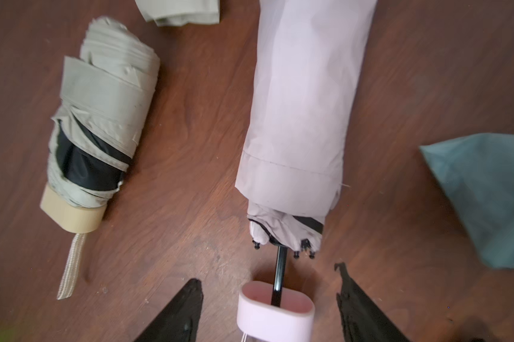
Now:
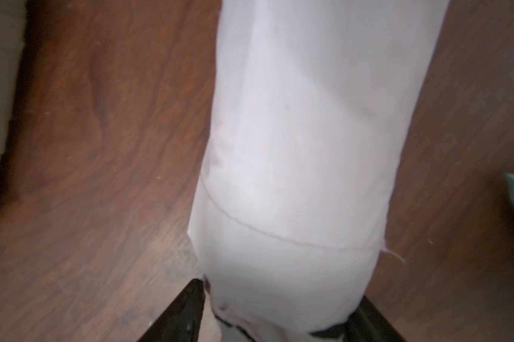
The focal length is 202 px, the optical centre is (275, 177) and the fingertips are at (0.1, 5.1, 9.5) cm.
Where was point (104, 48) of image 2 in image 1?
[192, 90]
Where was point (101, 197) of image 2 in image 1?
[184, 169]
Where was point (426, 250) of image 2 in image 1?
[379, 198]
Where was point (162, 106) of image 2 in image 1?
[221, 118]
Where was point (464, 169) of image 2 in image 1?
[397, 146]
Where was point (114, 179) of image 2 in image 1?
[192, 159]
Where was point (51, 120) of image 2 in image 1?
[162, 128]
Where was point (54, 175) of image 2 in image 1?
[160, 158]
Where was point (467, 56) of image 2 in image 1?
[392, 81]
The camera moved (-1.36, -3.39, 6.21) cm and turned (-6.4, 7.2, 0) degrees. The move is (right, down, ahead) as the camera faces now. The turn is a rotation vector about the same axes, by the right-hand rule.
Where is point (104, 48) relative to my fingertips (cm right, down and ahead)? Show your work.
Same point in image 1: (192, 90)
Lens distortion: small
Without the rotation = (192, 90) rotated by (6.4, -7.2, 0) degrees = (154, 55)
Parallax in x = 154 − 104 = 50 px
Pixels from centre = 154 − 275 = -121 px
Depth = (focal length × move right − pixels from centre × move ahead) ÷ parallax = (202 × (-1.36) − (-121) × 6.21) ÷ 50 = (-274.72 − (-751.41)) ÷ 50 = 476.69 ÷ 50 = 9.5 cm
Right of the camera ≈ -8.1 cm
Down from the camera ≈ -5.7 cm
From the fingertips = (right, down, depth) − fingertips = (-8.1, -5.7, 9.5) − (0.1, 5.1, 9.5) = (-8.2, -10.8, 0.0) cm
Between the fingers? no
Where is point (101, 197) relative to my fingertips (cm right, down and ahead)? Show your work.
Same point in image 1: (184, 169)
Lens distortion: small
Without the rotation = (184, 169) rotated by (6.4, -7.2, 0) degrees = (150, 145)
Parallax in y = 145 − 197 = -52 px
Pixels from centre = 145 − 177 = -32 px
Depth = (focal length × move down − pixels from centre × move ahead) ÷ parallax = (202 × (-3.39) − (-32) × 6.21) ÷ (-52) = (-684.78 − (-198.72)) ÷ (-52) = -486.06 ÷ (-52) = 9.3 cm
Right of the camera = (x − centre x) × depth ÷ focal length = (101 − 275) × 9.3 ÷ 202 = -8.0 cm
Down from the camera = (y − centre y) × depth ÷ focal length = (197 − 177) × 9.3 ÷ 202 = 0.9 cm
From the fingertips = (right, down, depth) − fingertips = (-8.0, 0.9, 9.3) − (0.1, 5.1, 9.5) = (-8.1, -4.2, -0.2) cm
Between the fingers? no
